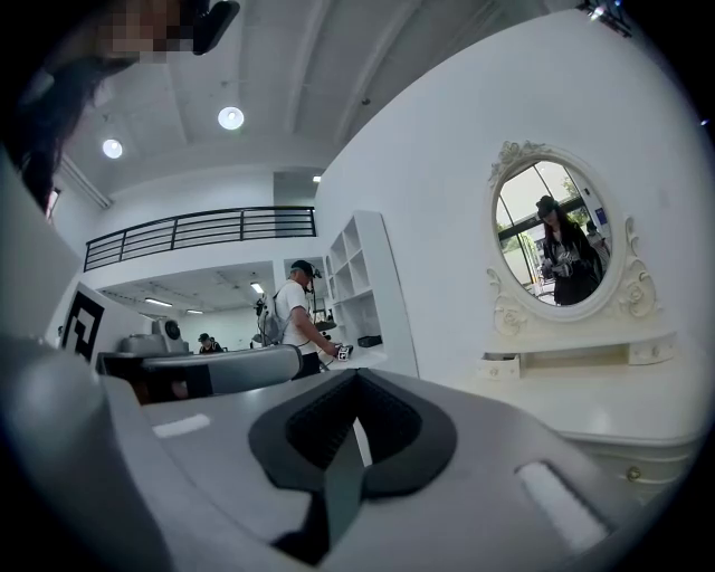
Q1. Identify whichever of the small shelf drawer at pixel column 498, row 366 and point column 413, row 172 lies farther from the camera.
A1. point column 413, row 172

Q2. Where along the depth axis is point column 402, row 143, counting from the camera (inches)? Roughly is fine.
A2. about 39 in

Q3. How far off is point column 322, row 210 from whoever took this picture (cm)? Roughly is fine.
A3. about 297 cm

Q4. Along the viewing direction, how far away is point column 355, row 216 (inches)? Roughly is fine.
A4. about 50 in

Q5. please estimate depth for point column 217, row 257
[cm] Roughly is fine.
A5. about 255 cm

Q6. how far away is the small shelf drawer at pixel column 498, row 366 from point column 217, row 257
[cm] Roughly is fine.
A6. about 385 cm

